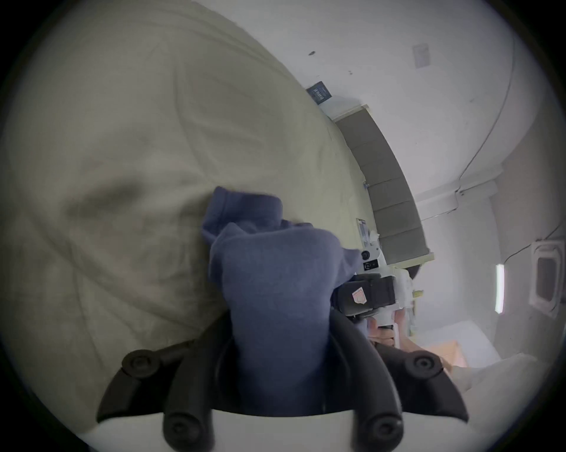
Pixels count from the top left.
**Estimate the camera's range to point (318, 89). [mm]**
I'd say 897 mm.

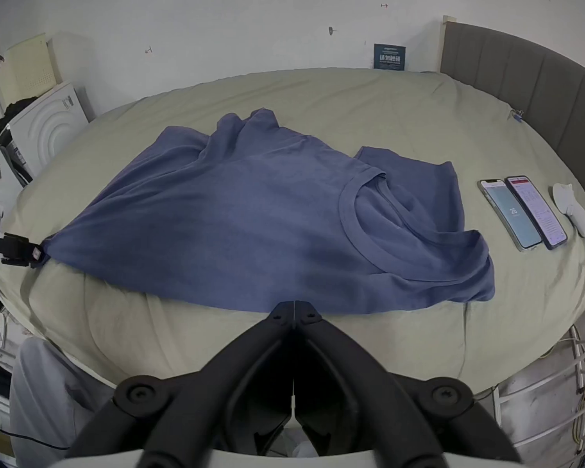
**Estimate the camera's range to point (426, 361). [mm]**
I'd say 164 mm.

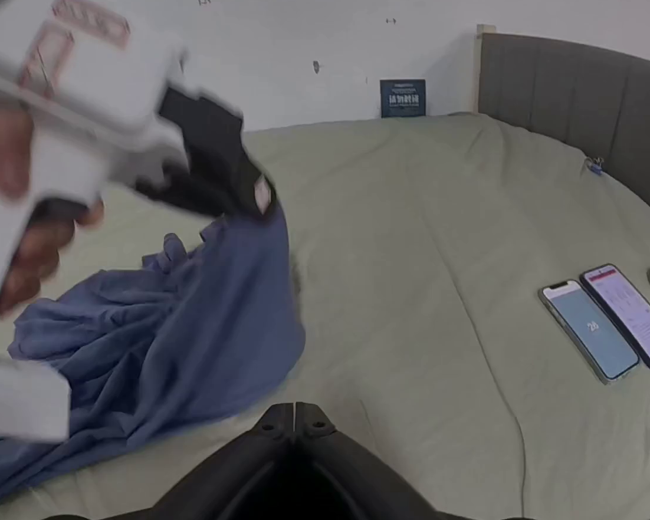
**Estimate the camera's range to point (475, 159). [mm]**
I'd say 666 mm.

